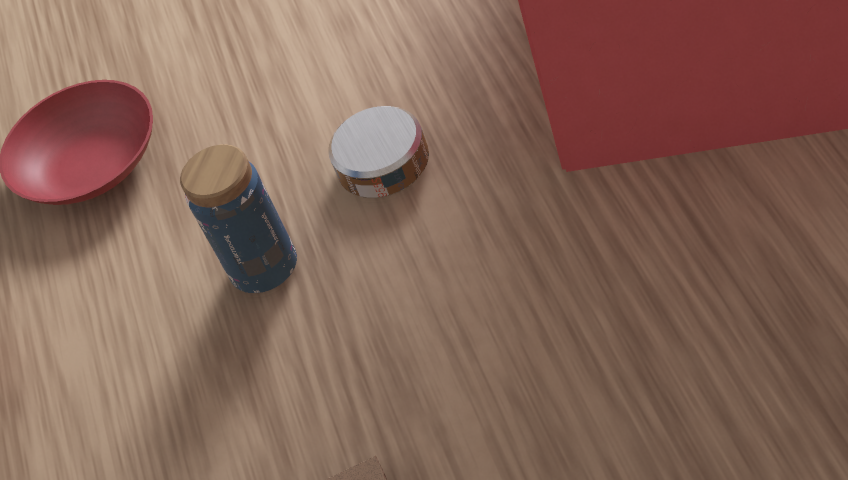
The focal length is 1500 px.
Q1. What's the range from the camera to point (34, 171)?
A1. 1.43 m

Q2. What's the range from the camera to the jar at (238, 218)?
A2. 1.20 m

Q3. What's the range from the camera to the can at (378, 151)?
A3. 1.30 m

